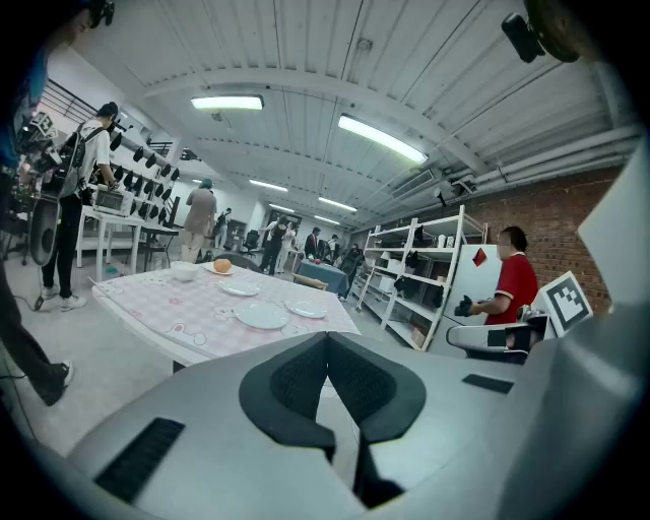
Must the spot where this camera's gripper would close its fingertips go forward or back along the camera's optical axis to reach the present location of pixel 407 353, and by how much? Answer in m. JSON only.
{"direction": "back", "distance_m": 0.041}

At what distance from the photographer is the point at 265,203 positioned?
218.75 inches

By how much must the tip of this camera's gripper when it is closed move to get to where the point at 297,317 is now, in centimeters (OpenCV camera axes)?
(-9.9, 14.2, 35.8)

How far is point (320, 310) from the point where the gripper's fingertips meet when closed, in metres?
0.48

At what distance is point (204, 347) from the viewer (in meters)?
0.21

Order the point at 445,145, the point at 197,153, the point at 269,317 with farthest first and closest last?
the point at 197,153 → the point at 445,145 → the point at 269,317

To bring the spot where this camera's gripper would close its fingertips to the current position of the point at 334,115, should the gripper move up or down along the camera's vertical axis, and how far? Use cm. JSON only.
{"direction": "up", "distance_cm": 211.6}

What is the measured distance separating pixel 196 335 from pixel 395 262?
304.2 cm

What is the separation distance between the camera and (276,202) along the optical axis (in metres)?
5.45

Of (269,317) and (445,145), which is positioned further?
(445,145)

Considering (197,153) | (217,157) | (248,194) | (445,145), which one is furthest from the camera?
(248,194)

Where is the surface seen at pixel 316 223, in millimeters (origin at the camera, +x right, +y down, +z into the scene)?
(-362, -1290, 5939)

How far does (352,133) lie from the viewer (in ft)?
6.75

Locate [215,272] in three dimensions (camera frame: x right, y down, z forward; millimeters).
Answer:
(-490, 72, 598)

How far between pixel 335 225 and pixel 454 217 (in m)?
4.52

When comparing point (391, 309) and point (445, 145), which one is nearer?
point (445, 145)

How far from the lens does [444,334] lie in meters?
1.38

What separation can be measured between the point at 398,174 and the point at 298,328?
3.39 meters

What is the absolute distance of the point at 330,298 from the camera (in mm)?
796

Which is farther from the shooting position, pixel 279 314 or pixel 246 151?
pixel 246 151

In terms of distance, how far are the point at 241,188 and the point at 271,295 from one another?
5893 mm

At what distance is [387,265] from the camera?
10.525 ft

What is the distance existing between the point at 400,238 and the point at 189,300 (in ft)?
12.63

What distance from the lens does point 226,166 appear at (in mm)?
4024

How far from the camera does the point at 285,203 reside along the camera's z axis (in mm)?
5476

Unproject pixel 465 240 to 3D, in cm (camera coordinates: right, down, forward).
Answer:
(174.6, -20.5, 151.4)

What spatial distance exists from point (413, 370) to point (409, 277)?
2.65m
